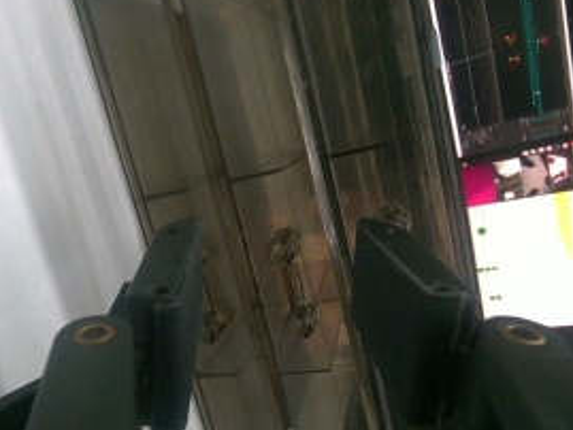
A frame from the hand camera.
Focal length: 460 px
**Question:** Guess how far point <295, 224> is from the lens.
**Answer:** 14.8 centimetres

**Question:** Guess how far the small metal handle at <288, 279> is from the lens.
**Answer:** 14.7 centimetres

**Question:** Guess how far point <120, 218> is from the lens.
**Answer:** 15.2 centimetres

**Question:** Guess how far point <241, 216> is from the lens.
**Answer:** 15.1 centimetres

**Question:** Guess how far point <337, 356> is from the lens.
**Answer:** 15.5 centimetres

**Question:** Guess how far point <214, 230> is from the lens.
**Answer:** 15.4 centimetres

